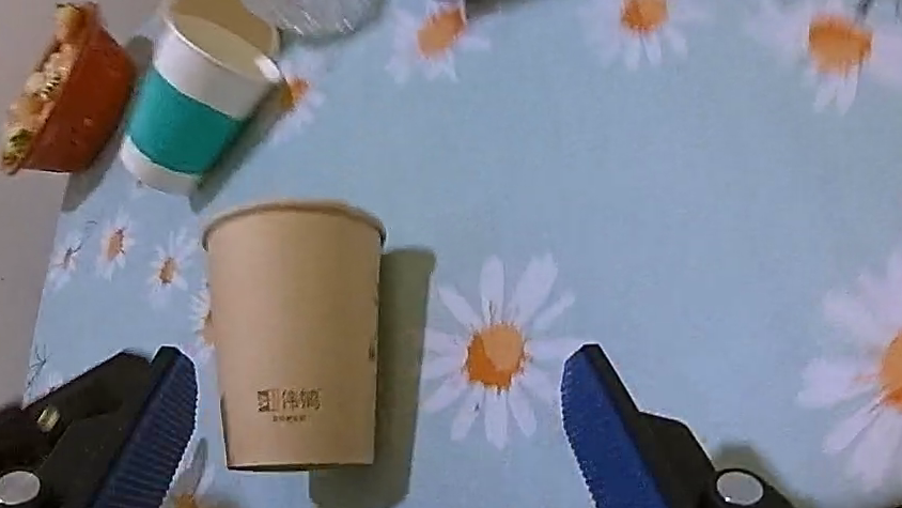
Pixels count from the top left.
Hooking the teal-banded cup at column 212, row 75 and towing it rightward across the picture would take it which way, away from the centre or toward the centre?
toward the centre

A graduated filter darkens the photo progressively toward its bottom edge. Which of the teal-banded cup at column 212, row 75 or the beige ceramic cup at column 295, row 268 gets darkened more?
the beige ceramic cup

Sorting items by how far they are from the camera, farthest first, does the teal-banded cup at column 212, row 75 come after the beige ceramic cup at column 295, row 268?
no

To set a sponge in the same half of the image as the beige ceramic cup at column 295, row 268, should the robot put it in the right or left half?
left

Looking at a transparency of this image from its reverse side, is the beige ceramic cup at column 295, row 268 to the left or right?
right

